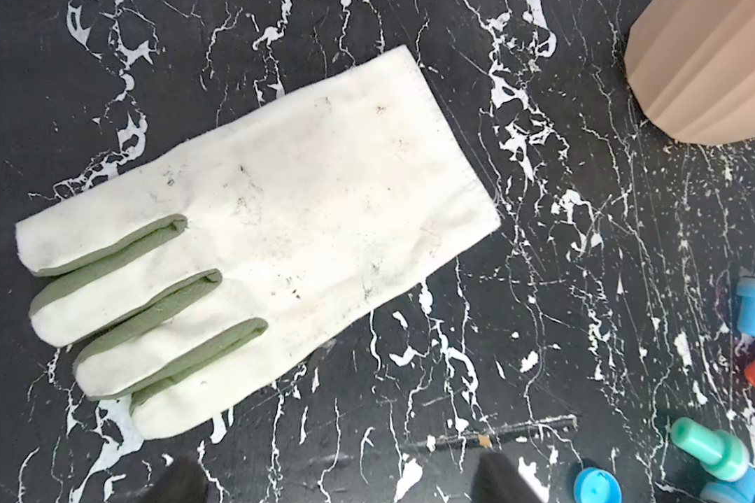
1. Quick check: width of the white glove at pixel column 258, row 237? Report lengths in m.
0.133
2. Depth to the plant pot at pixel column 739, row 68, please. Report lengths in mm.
259
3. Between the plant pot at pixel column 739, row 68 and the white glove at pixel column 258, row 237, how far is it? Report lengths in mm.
281
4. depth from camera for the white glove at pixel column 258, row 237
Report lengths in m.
0.268
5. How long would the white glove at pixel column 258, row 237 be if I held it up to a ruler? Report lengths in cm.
24.8
